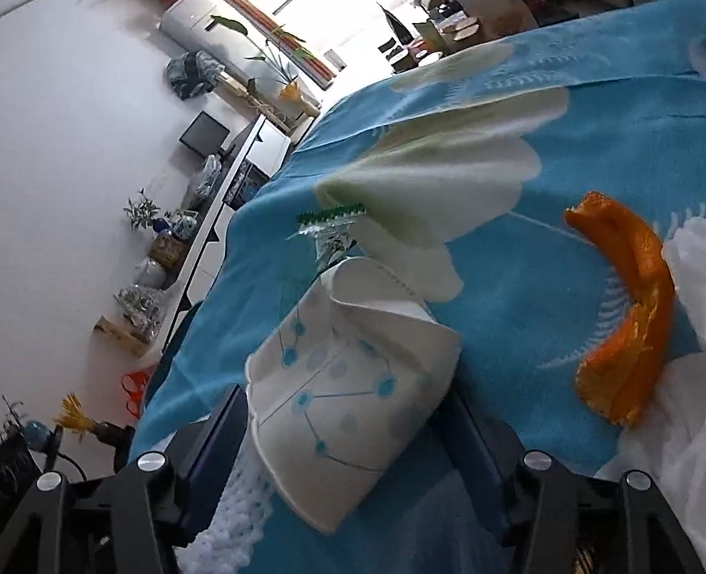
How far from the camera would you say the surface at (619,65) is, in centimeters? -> Close to 12.6 cm.
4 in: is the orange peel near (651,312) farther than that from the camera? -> No.
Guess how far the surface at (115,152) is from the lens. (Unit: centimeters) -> It's about 185.9 cm away.
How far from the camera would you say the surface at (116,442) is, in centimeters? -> Somewhere near 114.9 cm.
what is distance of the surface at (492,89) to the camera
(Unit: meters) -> I'd say 0.185 m.
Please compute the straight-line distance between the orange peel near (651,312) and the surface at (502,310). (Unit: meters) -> Close to 0.053 m.
